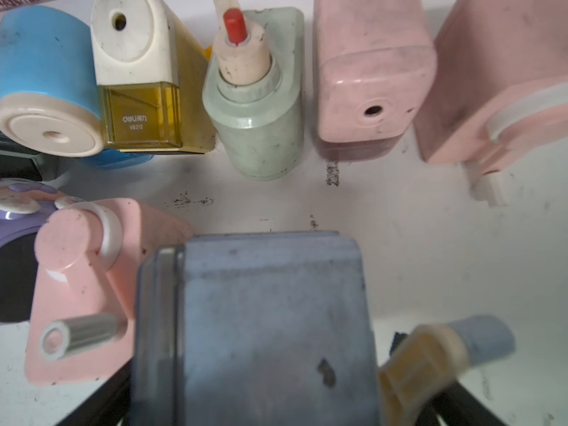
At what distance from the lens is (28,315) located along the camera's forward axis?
138 mm

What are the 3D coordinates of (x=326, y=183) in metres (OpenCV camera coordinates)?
(0.032, -0.021, 0.180)

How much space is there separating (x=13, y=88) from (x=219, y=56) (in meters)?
0.113

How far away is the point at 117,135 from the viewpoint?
141mm

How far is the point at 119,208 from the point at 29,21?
0.367 ft

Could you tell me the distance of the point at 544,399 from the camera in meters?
0.137

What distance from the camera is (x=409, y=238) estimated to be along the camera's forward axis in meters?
0.165

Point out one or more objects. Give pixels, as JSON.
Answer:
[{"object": "grey-blue sharpener", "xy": [256, 324]}]

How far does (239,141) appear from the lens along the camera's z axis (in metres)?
0.133

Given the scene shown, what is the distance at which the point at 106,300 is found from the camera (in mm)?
99

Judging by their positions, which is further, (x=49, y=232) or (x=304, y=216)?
(x=304, y=216)

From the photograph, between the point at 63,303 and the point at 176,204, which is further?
the point at 176,204

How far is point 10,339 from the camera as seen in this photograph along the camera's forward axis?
0.175 metres

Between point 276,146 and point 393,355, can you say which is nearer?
point 393,355

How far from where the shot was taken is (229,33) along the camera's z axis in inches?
4.17

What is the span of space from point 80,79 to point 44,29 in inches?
1.14

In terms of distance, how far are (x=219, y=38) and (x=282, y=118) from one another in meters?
0.045

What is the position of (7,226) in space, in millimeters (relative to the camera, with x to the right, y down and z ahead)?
(-141, 6, 120)
